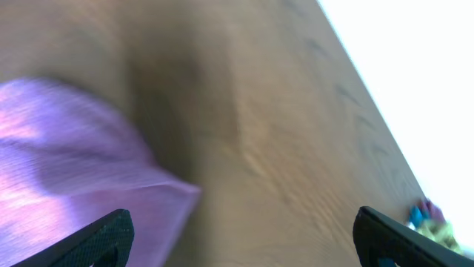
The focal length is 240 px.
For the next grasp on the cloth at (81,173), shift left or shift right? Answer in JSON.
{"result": "left"}
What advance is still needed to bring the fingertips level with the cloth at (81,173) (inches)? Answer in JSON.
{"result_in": 1.9}
